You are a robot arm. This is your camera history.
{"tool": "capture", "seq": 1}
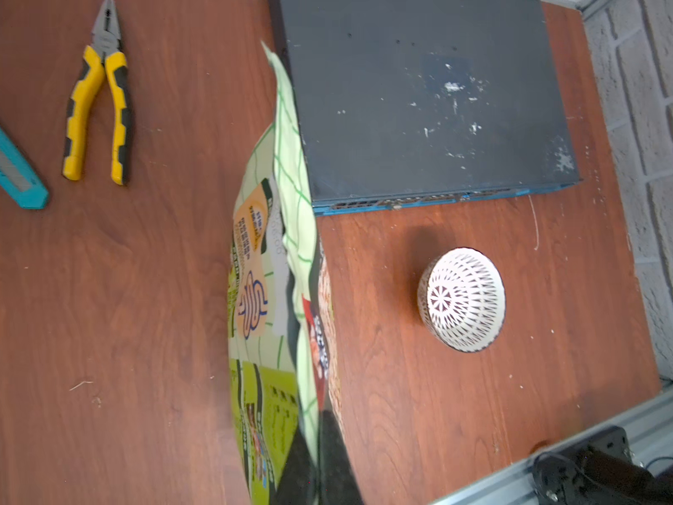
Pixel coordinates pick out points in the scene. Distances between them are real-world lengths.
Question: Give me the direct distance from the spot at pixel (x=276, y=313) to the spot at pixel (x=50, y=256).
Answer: 280 mm

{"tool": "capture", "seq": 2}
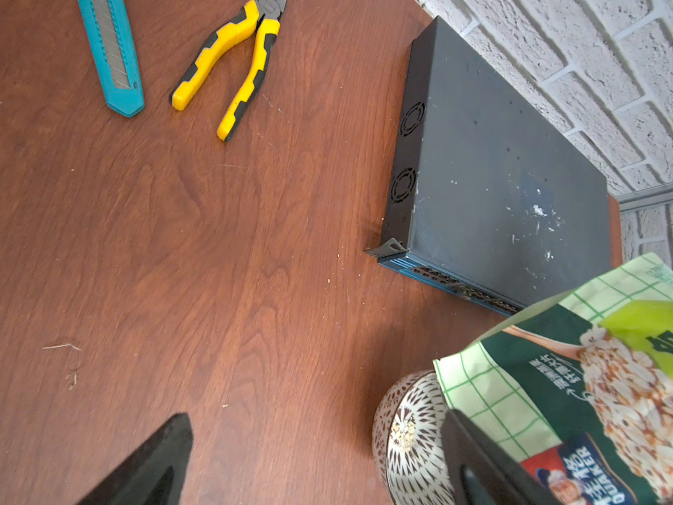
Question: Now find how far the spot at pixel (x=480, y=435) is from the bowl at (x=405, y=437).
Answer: 168 mm

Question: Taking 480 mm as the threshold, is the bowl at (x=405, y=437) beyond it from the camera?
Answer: no

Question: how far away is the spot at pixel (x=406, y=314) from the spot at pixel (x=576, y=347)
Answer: 139 mm

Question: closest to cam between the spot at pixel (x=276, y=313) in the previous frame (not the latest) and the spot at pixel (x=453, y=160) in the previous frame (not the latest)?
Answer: the spot at pixel (x=276, y=313) in the previous frame (not the latest)

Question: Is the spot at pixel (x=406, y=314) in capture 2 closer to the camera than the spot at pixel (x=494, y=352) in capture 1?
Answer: yes

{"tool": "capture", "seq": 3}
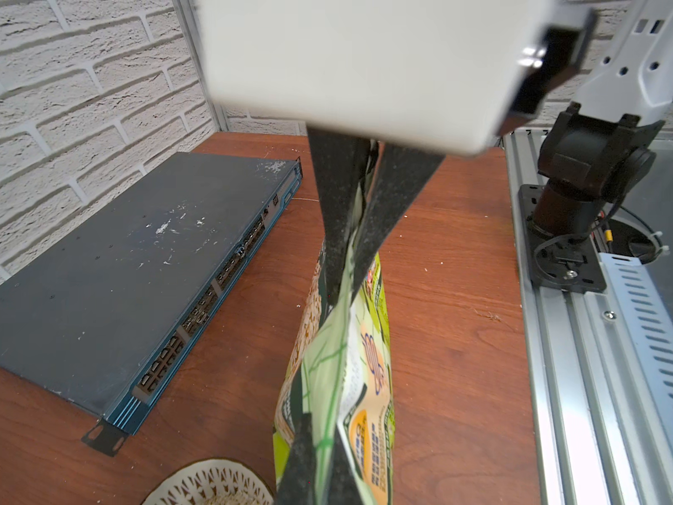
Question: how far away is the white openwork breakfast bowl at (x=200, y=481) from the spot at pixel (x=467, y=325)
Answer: 286 mm

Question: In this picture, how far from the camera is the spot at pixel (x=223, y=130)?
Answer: 805 mm

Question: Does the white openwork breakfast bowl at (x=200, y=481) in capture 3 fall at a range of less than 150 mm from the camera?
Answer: no

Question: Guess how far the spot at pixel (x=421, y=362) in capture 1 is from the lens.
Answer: 369 mm

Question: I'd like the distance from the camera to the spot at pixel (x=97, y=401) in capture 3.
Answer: 237 mm

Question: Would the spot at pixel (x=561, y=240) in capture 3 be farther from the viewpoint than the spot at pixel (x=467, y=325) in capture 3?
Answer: yes

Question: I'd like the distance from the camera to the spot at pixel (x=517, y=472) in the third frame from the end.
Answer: 403 mm

